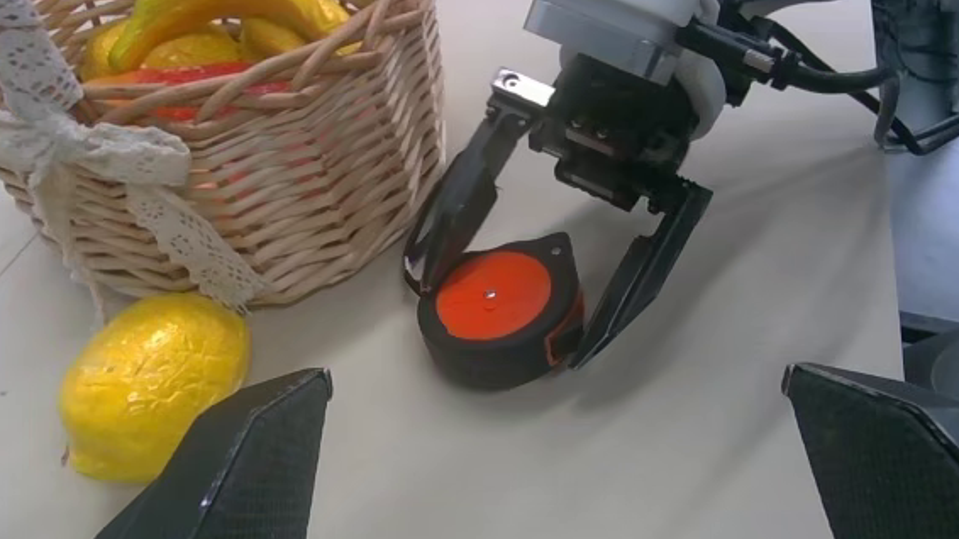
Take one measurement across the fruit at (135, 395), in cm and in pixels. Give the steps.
Real size ≈ 7.3 cm
Edges: (71, 465), (218, 305)
Size in pixels = √((218 - 71)² + (465 - 305)²) = 217 px
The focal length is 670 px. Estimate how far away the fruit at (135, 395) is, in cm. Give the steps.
Distance = focal length × real size / size in pixels = 670 × 7.3 / 217 = 22.5 cm
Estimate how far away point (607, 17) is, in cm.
19.8
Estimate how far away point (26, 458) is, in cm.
26.7
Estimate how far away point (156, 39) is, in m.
0.303
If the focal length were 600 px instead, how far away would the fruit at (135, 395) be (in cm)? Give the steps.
Distance = focal length × real size / size in pixels = 600 × 7.3 / 217 = 20.2 cm
